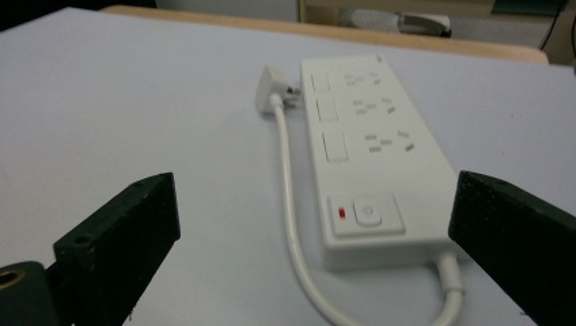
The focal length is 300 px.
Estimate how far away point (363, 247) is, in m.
0.15
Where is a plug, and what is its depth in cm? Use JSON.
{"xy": [272, 84], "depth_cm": 25.5}
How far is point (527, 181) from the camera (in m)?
0.20
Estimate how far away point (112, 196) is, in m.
0.22
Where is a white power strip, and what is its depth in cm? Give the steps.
Pixel: (385, 174)
Endpoints: (314, 167), (441, 152)
Size in pixels = sqrt((441 - 314)**2 + (167 - 152)**2) = 128 px
Physical size ~ 8.5 cm
Distance = focal length * physical size / size in pixels = 300 * 8.5 / 128 = 19.9 cm
